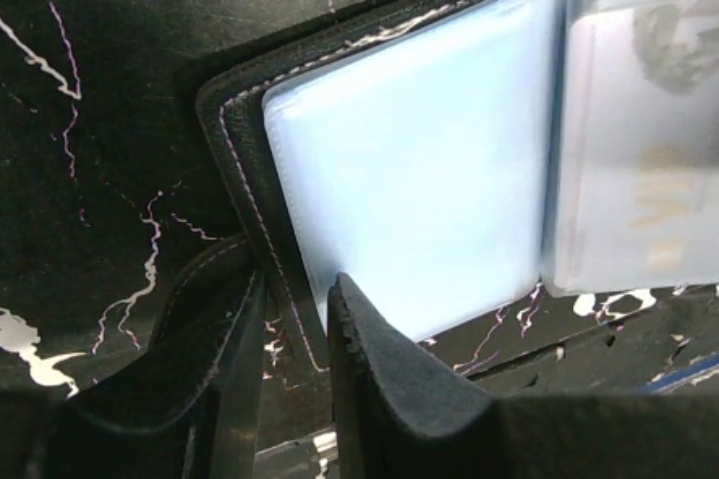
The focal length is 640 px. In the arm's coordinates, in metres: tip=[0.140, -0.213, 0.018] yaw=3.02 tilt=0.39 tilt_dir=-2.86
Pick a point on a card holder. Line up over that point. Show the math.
Card holder: at (229, 104)
Spot straight below the gripper: (294, 279)
Gap right in the image ≈ -0.012 m
Gap up in the image ≈ 0.051 m
Image right, in the arm's axes = (cos(yaw), sin(yaw)) = (cos(3.02), sin(3.02)) = (-0.993, 0.121)
Image up, in the arm's axes = (-sin(yaw), cos(yaw)) = (-0.121, -0.993)
Move = gap right · image right + gap up · image up = -0.012 · (-0.993, 0.121) + 0.051 · (-0.121, -0.993) = (0.006, -0.052) m
Goal = tip + move = (0.140, -0.213) + (0.006, -0.052) = (0.146, -0.265) m
Length of the move = √(0.006² + (-0.052)²) = 0.052 m
Lined up to begin with (within 0.02 m)? 0.052 ≥ 0.02, so no
